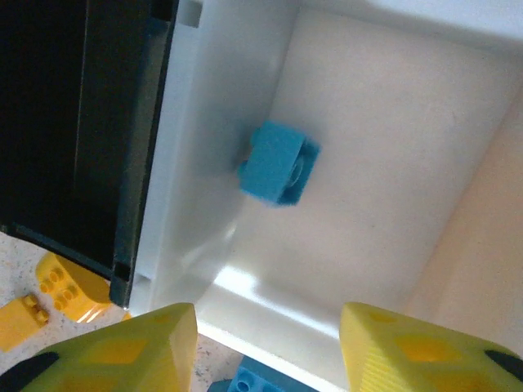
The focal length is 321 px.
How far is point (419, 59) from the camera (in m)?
0.135
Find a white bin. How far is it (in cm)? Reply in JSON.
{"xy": [369, 188], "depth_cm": 15.5}
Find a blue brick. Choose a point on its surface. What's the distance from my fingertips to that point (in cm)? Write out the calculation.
Where the fingertips would meet: at (267, 317), depth ≈ 9.3 cm
Blue brick: at (277, 162), depth ≈ 13.3 cm
Ahead = object depth - fingertip depth = 13.3 - 9.3 = 4.0 cm
Right of the fingertips ≈ 0.5 cm
Down from the fingertips ≈ -5.0 cm
Distance = sqrt(ahead^2 + right^2 + down^2) = sqrt(4.0^2 + 0.5^2 + (-5.0)^2) = 6.4 cm
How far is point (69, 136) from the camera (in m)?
0.198
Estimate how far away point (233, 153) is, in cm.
14.0
